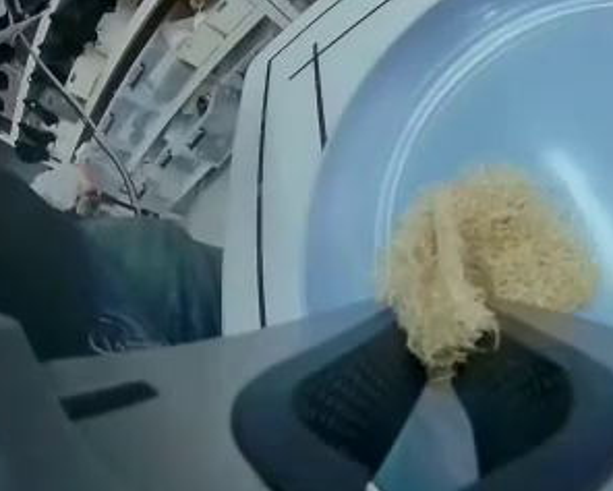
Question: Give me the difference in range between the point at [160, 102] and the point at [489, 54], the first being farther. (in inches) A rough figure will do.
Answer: by 67 inches

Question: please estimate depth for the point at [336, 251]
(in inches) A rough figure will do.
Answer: It's 6 inches away.

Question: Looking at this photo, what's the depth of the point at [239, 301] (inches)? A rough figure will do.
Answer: It's roughly 10 inches from the lens.

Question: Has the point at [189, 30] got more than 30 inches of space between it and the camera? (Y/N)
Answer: Y

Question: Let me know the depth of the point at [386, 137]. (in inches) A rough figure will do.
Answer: Roughly 6 inches from the viewpoint.

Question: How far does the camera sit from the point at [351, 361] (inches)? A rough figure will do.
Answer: 3 inches.

